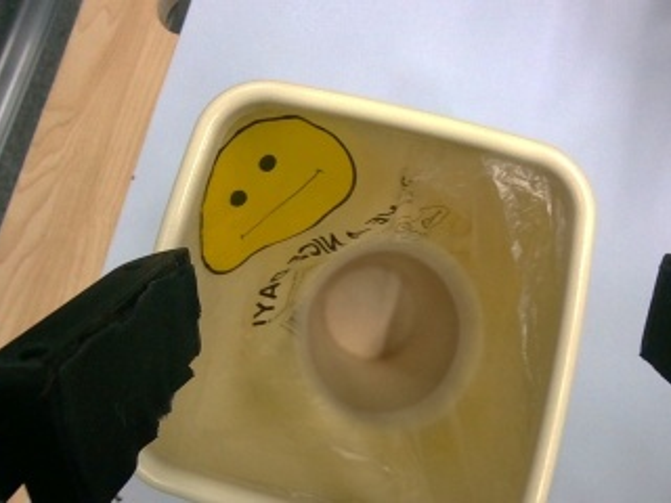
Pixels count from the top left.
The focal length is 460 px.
- distance between the cup at pixel 384,332 and the point at 237,275: 10 centimeters
- the point at 506,61 → the point at 613,474 length: 30 centimeters
- camera range to the point at 237,275: 24 centimeters
- more distant of the cup at pixel 384,332 / the point at 370,122: the cup at pixel 384,332
- distance from the point at 479,202 to the point at 76,143: 32 centimeters
- the point at 424,246 camera range: 25 centimeters
- estimated depth of the point at 76,143: 37 centimeters
